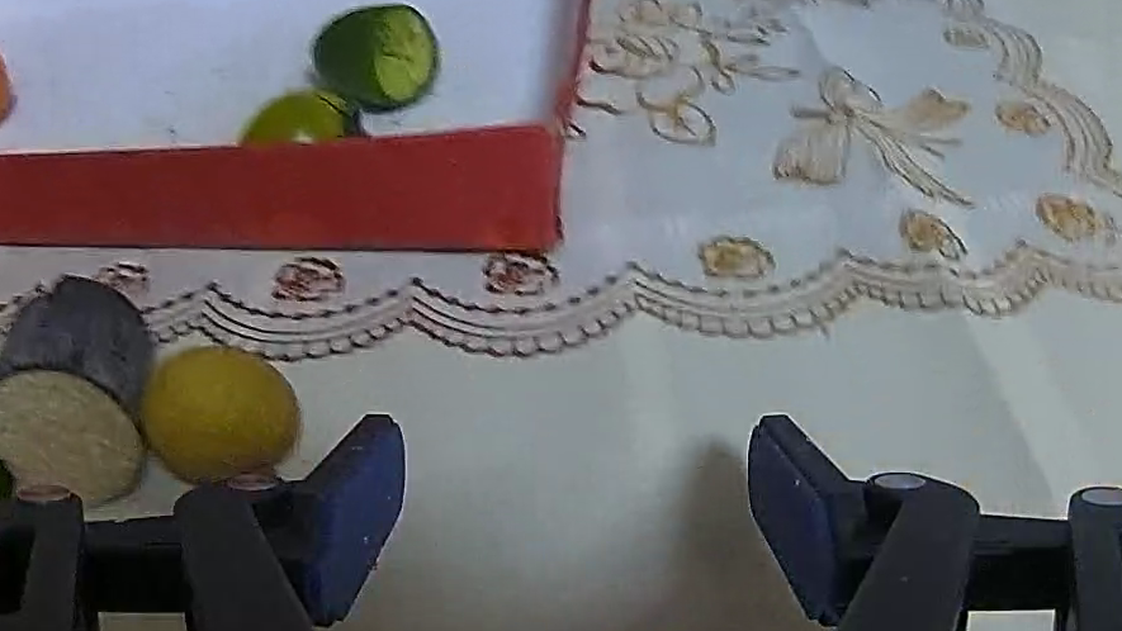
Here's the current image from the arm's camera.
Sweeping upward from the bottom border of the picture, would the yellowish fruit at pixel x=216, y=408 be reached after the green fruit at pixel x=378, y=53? no
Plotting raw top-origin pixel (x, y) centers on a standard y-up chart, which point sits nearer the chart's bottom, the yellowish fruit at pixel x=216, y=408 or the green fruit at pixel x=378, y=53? the green fruit
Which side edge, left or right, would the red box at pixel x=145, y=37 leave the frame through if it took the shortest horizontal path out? left
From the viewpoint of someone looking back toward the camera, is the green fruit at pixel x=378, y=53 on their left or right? right
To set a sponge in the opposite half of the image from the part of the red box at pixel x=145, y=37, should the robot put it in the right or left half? right
